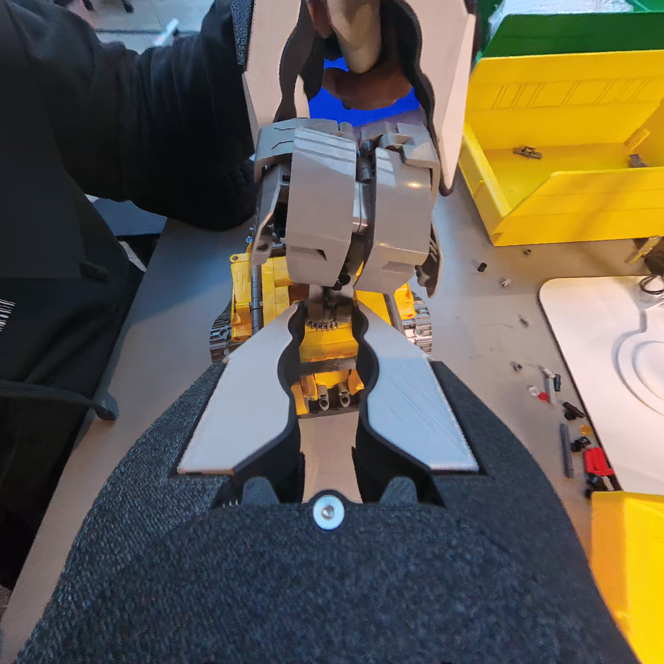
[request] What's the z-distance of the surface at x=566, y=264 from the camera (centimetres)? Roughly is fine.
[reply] 32 centimetres
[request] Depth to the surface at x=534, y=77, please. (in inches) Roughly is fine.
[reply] 14 inches
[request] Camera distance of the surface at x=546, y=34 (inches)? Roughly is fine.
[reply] 16 inches
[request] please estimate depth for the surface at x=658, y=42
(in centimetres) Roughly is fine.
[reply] 42 centimetres
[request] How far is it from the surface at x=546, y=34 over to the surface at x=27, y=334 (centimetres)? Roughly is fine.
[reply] 72 centimetres
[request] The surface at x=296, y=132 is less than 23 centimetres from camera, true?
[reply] Yes
